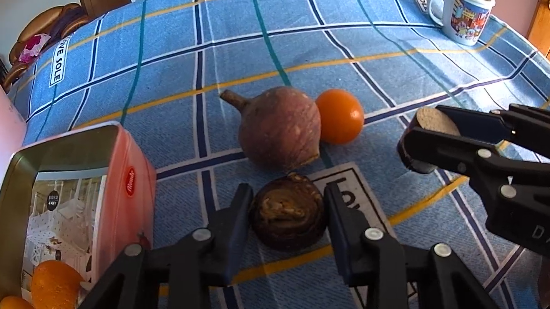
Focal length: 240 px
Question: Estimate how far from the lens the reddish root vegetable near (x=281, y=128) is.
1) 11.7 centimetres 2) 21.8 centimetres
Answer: 1

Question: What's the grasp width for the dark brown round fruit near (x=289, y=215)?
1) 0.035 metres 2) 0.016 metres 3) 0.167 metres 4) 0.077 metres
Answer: 1

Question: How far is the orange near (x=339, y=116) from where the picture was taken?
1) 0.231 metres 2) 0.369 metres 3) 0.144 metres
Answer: 3

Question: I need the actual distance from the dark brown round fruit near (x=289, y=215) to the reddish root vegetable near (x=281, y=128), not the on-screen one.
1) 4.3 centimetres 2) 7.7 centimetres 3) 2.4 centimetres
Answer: 1

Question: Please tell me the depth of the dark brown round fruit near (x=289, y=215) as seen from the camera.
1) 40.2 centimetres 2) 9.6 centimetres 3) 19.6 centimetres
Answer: 2

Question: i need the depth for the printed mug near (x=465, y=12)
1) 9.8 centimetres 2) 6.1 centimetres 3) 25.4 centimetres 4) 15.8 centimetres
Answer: 3

